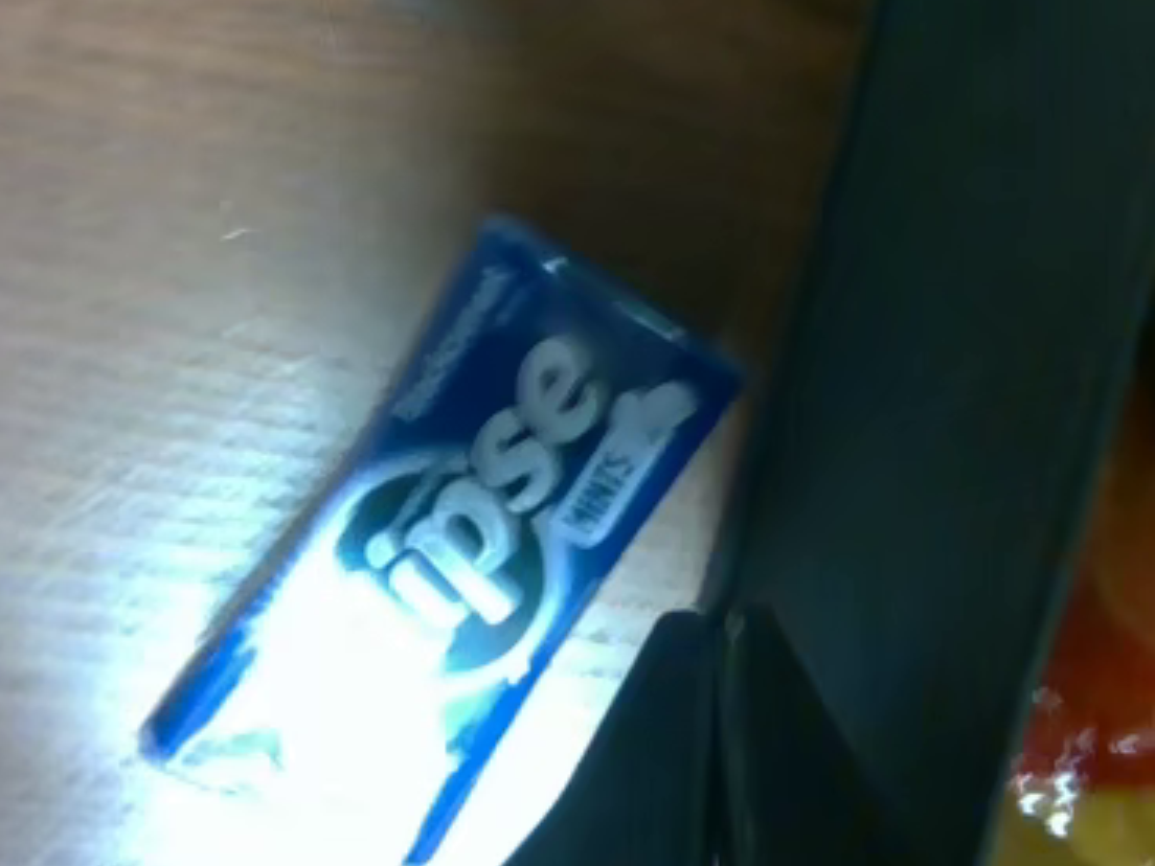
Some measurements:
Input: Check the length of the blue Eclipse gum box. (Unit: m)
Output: approximately 0.07 m
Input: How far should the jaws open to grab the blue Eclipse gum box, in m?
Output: approximately 0.03 m
